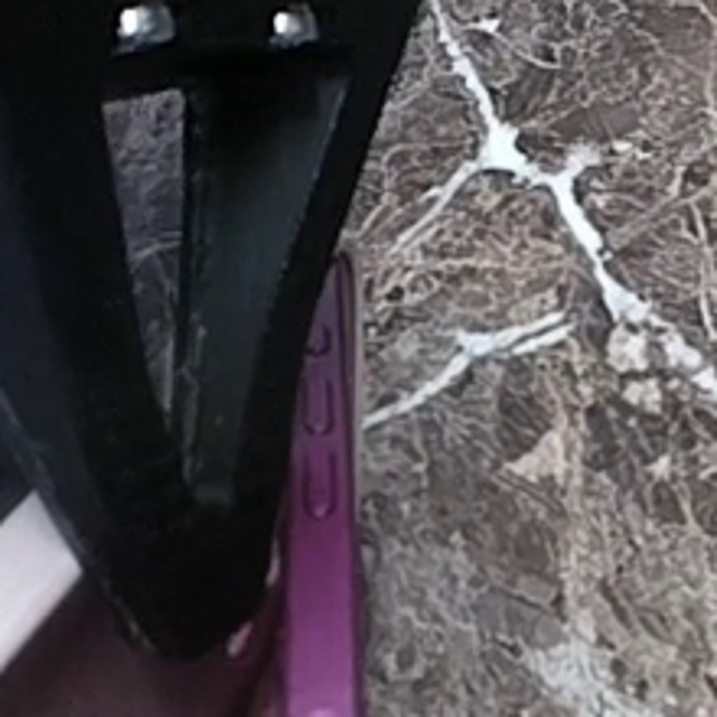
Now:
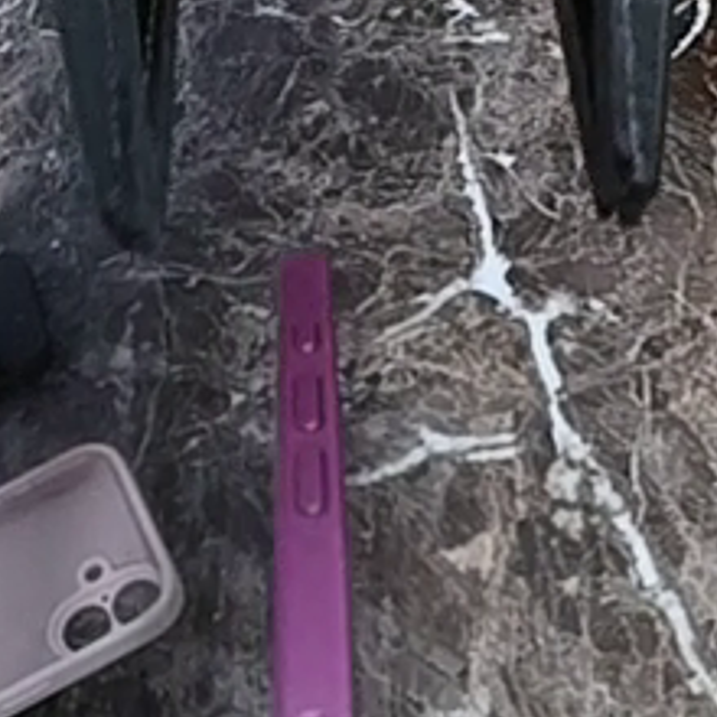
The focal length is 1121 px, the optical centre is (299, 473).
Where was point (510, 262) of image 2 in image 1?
[517, 128]
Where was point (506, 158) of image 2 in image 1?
[490, 22]
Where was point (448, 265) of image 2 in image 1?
[451, 151]
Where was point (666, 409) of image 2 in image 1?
out of view
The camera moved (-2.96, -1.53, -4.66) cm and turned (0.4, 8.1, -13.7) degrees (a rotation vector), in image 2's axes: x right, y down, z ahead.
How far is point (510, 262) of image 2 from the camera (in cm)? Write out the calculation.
In image 1: (517, 128)
Lens distortion: too large to triangulate
Estimated depth ≈ 37.0 cm
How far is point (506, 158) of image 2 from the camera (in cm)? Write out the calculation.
In image 1: (490, 22)
Lens distortion: too large to triangulate
Estimated depth ≈ 39.6 cm
